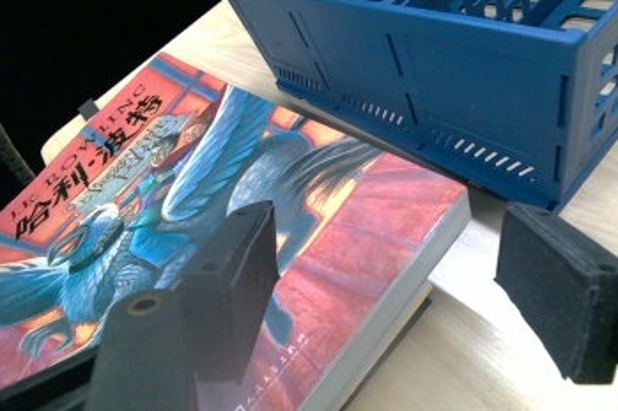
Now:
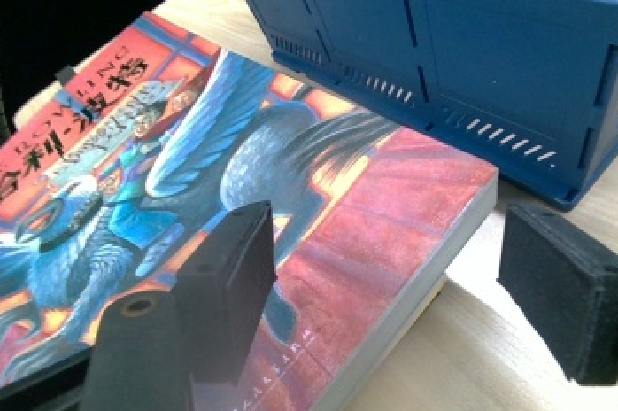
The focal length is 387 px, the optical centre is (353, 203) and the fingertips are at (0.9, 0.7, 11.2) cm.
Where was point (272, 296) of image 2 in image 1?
[272, 305]
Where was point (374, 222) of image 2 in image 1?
[359, 238]
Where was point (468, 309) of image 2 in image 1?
[457, 315]
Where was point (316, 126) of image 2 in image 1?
[310, 154]
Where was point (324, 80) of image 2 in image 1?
[324, 106]
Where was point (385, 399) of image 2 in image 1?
[381, 401]
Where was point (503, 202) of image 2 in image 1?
[489, 215]
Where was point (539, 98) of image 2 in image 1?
[512, 120]
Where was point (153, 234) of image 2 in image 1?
[168, 255]
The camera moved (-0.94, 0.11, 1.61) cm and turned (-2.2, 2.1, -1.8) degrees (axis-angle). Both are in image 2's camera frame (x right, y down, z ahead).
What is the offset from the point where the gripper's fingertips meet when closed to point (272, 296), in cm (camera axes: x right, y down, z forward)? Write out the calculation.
Match in image 1: (272, 305)
Lens distortion: small
With the camera's turn undone = (272, 305) rotated by (2.2, -2.1, 1.8) degrees = (255, 287)
Shift in x = 255 - 272 = -17 px
Pixels from centre = 255 - 353 = -98 px
Depth = (focal length * move right - pixels from centre * move ahead) / shift = (387 * (-0.94) - (-98) * 1.61) / (-17) = (-363.78 - (-157.78)) / (-17) = -206 / (-17) = 12.1 cm
Right of the camera = (x - centre x) * depth / focal length = (272 - 353) * 12.1 / 387 = -2.5 cm
Down from the camera = (y - centre y) * depth / focal length = (296 - 203) * 12.1 / 387 = 2.9 cm
From the fingertips = (right, down, depth) - fingertips = (-2.5, 2.9, 12.1) - (0.9, 0.7, 11.2) = (-3.4, 2.2, 0.9) cm
Would the fingertips close on that exact spot? no
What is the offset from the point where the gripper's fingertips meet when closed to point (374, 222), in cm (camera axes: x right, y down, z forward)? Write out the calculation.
Match in image 1: (359, 238)
Lens distortion: small
With the camera's turn undone = (359, 238) rotated by (2.2, -2.1, 1.8) degrees = (344, 223)
Shift in x = 344 - 374 = -30 px
Pixels from centre = 344 - 353 = -9 px
Depth = (focal length * move right - pixels from centre * move ahead) / shift = (387 * (-0.94) - (-9) * 1.61) / (-30) = (-363.78 - (-14.49)) / (-30) = -349.29 / (-30) = 11.6 cm
Right of the camera = (x - centre x) * depth / focal length = (374 - 353) * 11.6 / 387 = 0.6 cm
Down from the camera = (y - centre y) * depth / focal length = (222 - 203) * 11.6 / 387 = 0.6 cm
From the fingertips = (right, down, depth) - fingertips = (0.6, 0.6, 11.6) - (0.9, 0.7, 11.2) = (-0.3, -0.1, 0.4) cm
Would the fingertips close on that exact spot? yes
